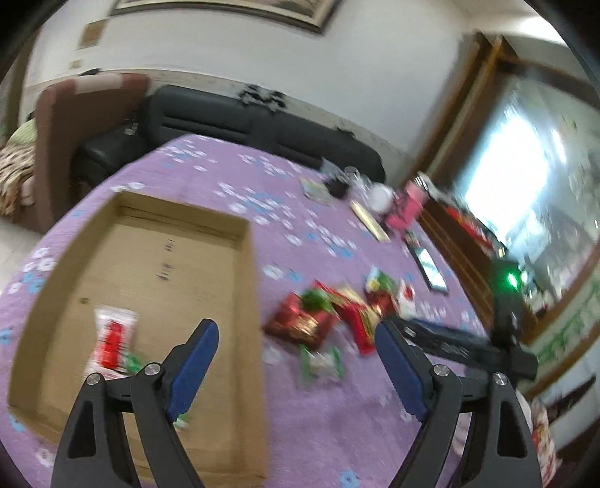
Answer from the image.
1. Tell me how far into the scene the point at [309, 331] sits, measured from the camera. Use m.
~0.222 m
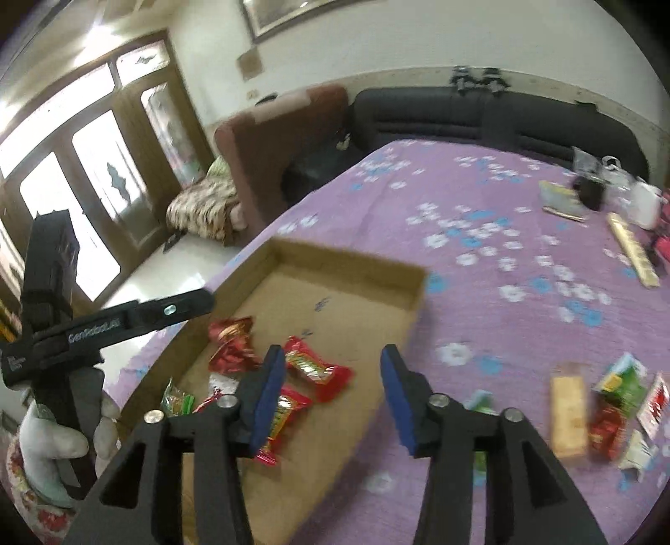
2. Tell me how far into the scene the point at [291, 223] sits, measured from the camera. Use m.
~0.389 m
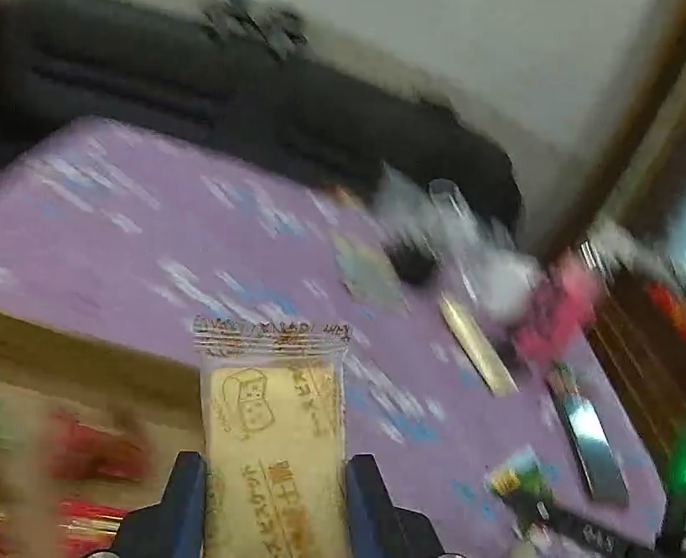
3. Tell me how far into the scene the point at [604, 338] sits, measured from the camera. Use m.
~1.389 m
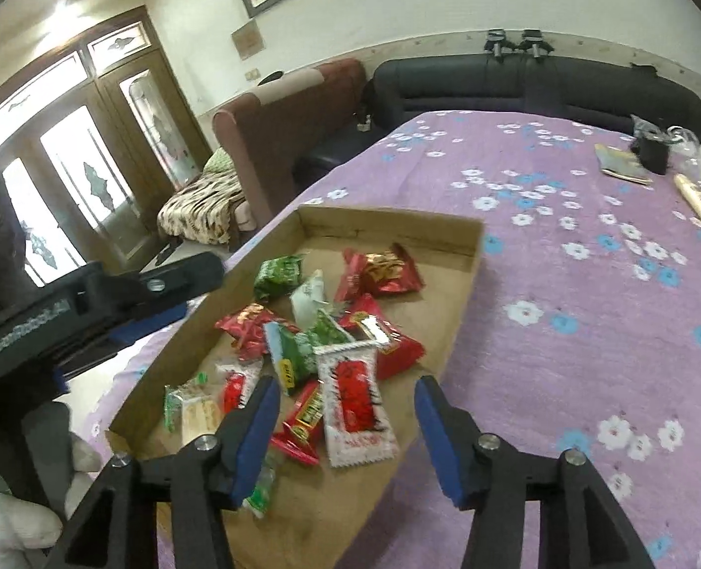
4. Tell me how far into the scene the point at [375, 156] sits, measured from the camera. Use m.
~0.463 m
